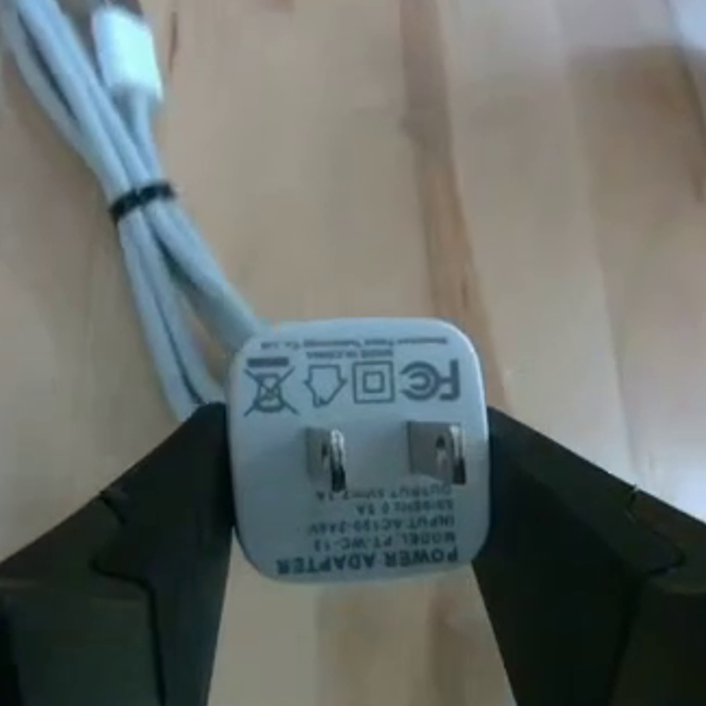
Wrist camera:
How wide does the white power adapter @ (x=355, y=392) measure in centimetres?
3.3
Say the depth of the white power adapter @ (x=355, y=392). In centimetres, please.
8.8
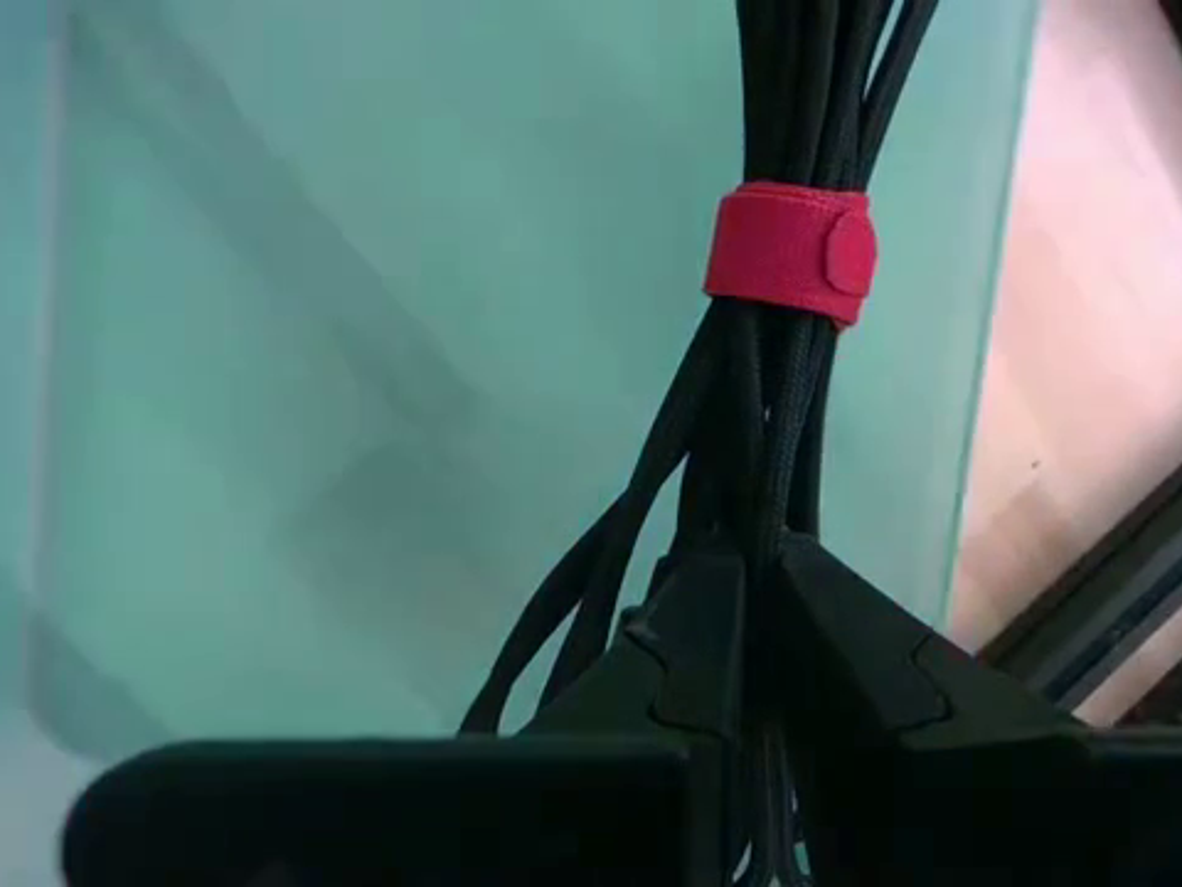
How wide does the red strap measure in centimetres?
1.4
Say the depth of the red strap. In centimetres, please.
9.9
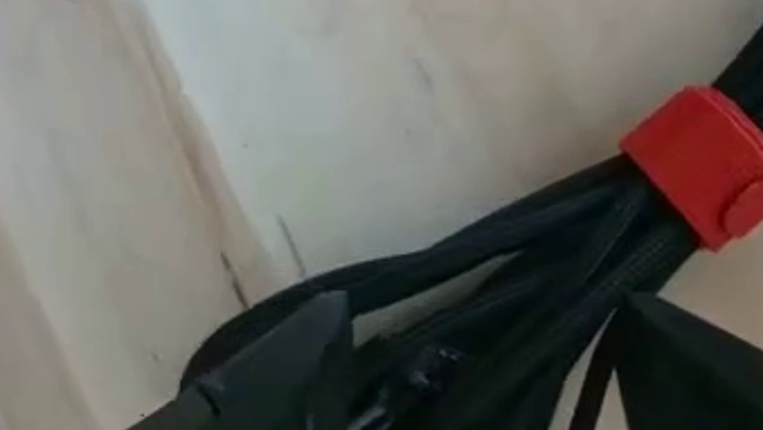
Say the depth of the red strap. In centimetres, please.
10.7
